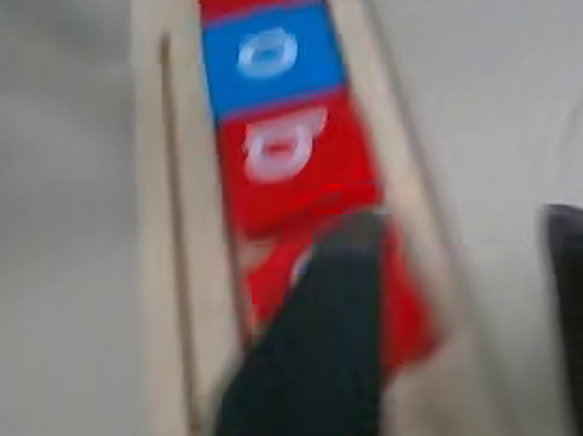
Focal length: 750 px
What depth does the camera see the point at column 286, row 72 at?
Answer: Roughly 16.9 centimeters.
depth from camera for the point at column 393, row 111
Answer: Roughly 16.6 centimeters from the viewpoint.
In this picture, how far from the camera is the point at column 143, row 164?
Answer: Estimated at 17.4 centimeters.
From the viewpoint of this shot, is the point at column 454, row 322 under 20 centimeters away? (yes/no)
Answer: Yes
